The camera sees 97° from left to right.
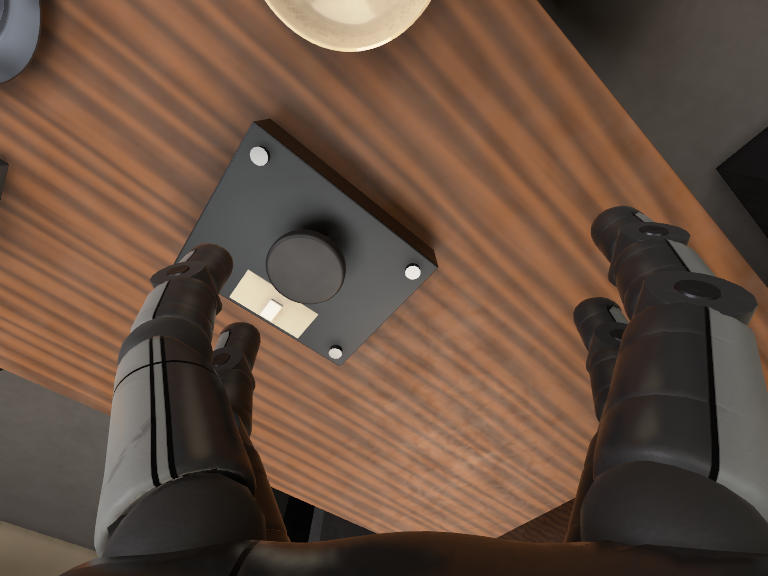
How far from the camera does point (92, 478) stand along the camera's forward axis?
6.852 feet

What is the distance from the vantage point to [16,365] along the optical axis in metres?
0.498

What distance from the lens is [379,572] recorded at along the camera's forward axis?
1.18 inches

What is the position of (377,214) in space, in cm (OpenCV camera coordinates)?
(-0.7, -7.4, 34.4)

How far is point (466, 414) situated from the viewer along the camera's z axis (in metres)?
0.530

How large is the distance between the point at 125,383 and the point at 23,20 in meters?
0.418

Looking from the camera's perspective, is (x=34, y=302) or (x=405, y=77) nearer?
(x=405, y=77)

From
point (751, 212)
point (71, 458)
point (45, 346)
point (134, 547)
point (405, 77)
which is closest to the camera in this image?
point (134, 547)

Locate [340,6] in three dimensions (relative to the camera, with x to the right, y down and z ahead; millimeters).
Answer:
(-36, -231, 281)

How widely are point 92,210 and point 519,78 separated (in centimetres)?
46.7

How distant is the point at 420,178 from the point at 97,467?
2691 mm

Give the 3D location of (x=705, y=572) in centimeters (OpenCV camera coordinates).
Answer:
(2.7, 2.4, 2.9)

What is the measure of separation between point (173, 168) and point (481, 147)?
12.54 inches

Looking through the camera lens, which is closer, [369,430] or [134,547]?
[134,547]

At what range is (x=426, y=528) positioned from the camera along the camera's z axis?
0.695m

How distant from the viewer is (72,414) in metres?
1.808

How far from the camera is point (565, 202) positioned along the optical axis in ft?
1.205

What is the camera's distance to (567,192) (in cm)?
36.2

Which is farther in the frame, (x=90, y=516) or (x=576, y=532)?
(x=90, y=516)

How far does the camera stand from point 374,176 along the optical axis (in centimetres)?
35.8

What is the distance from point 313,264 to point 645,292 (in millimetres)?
278

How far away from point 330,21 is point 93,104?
245 mm

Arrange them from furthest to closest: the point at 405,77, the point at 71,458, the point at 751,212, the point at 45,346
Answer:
the point at 71,458 → the point at 751,212 → the point at 45,346 → the point at 405,77
